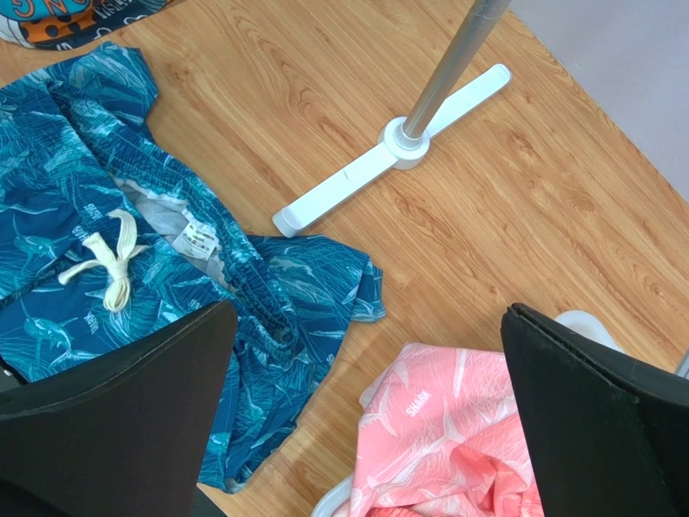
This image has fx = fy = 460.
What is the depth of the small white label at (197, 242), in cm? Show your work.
True size ≈ 3.4 cm
Endpoints: (182, 232), (212, 252)
Size in the image = √((212 - 182)² + (252 - 232)²) = 36 px
Depth = focal length × true size / size in the image = 460 × 3.4 / 36 = 43.4 cm
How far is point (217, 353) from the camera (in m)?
0.133
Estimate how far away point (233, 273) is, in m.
0.417
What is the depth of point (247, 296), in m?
0.416
